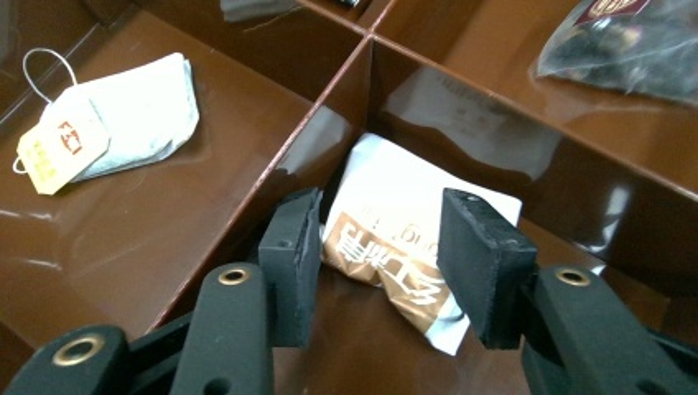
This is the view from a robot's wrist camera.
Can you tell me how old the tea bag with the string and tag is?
No, I can't tell the tea bag's age from what I see.
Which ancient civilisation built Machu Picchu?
The Inca
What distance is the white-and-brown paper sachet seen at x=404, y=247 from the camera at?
10.9 centimeters
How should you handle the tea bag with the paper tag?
Grip it gently so the thin bag doesn't tear, and keep the string from snagging.
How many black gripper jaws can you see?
Two jaws
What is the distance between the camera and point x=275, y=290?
6.7 centimeters
